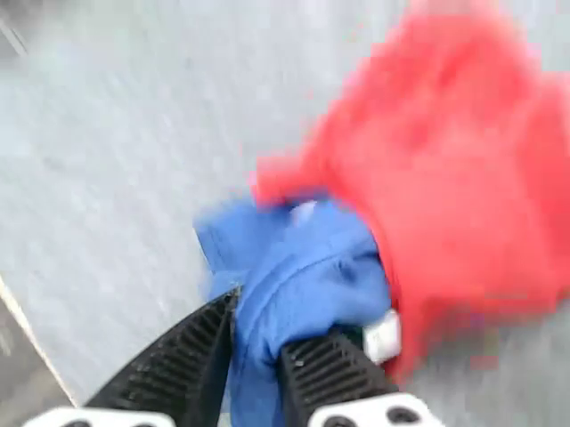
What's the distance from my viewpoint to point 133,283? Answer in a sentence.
In camera coordinates, point 133,283 has a depth of 29.8 cm.
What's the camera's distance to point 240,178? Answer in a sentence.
The depth of point 240,178 is 29.4 cm.
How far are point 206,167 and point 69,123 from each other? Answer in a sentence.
The real-world distance between point 206,167 and point 69,123 is approximately 11.4 cm.
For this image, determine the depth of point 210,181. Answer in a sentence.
The depth of point 210,181 is 29.7 cm.
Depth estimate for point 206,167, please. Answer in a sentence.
Along the camera's viewing axis, point 206,167 is 29.8 cm out.
